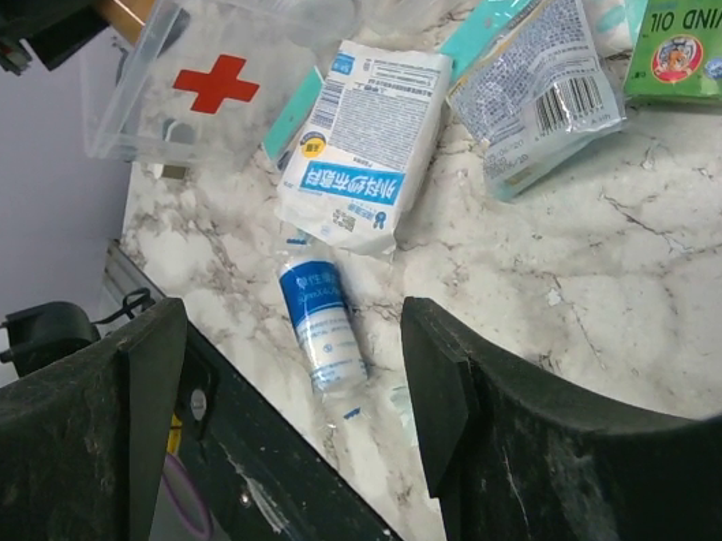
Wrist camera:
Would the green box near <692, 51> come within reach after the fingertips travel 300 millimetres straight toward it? Yep
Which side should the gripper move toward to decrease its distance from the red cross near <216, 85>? Left
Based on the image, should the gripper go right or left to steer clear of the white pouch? Left
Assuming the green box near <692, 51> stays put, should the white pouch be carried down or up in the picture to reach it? Up
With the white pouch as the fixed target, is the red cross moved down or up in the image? Down
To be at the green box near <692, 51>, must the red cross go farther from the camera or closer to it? Closer
